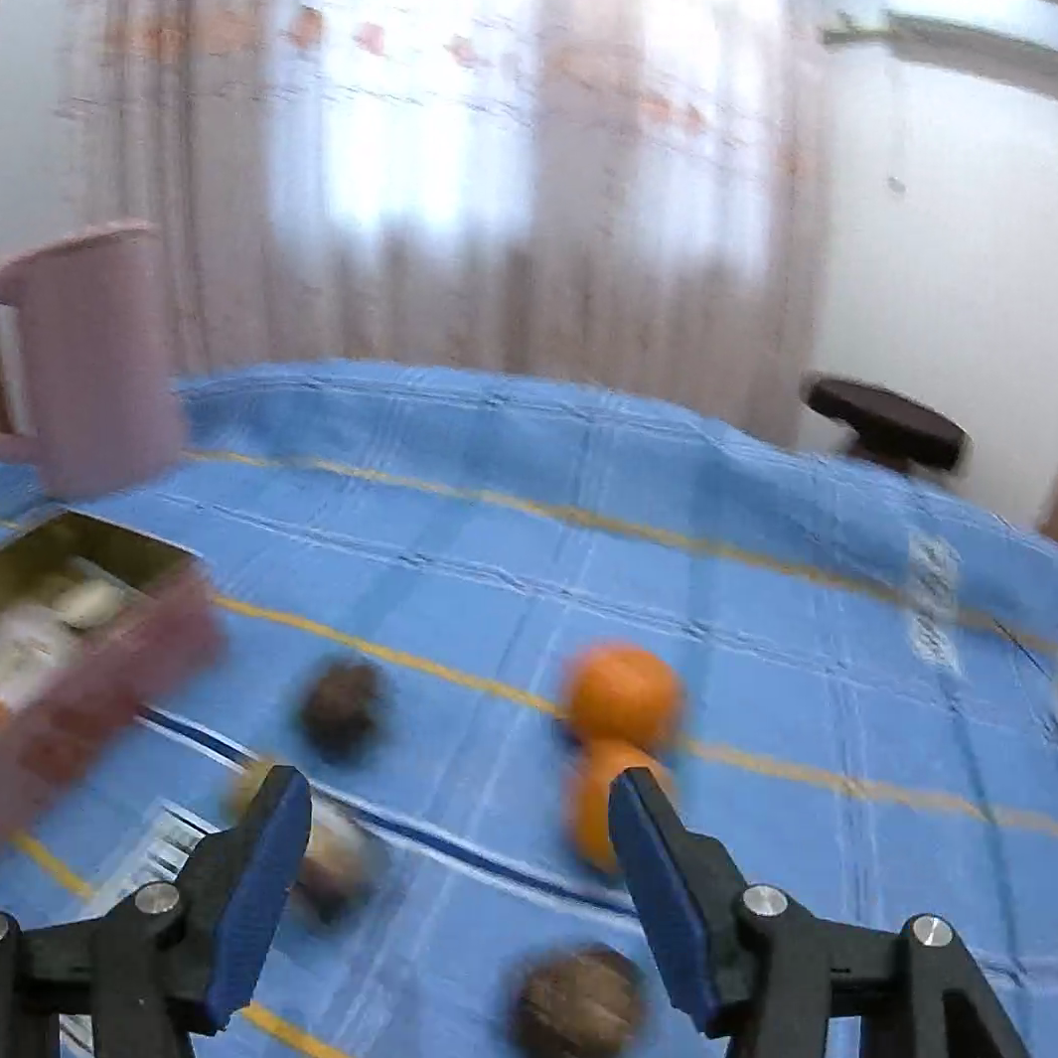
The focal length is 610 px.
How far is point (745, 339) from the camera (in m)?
1.756
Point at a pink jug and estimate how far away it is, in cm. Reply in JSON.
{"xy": [87, 296], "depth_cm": 34.2}
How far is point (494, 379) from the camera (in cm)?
43.3
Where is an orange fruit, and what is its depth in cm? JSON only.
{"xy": [623, 690], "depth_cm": 21.5}
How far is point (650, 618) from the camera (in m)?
0.297
